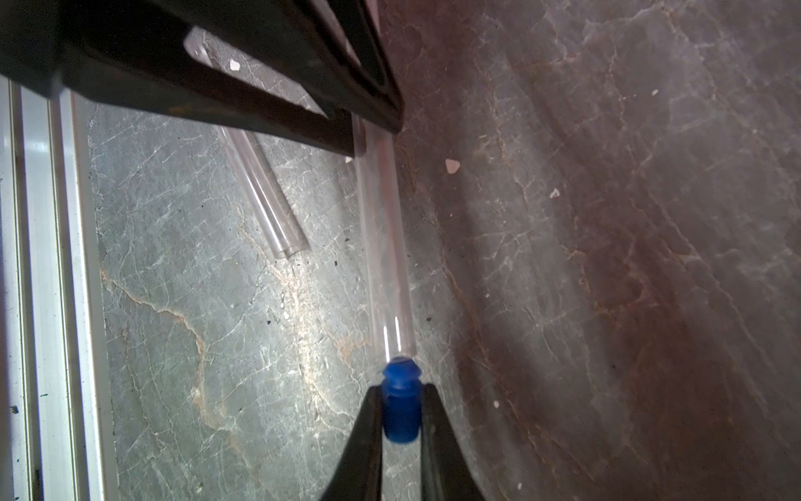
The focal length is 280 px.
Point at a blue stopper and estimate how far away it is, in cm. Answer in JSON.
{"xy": [401, 387], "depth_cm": 8.9}
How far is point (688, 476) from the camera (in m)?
0.139
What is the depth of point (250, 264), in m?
0.172
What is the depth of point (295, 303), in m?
0.167
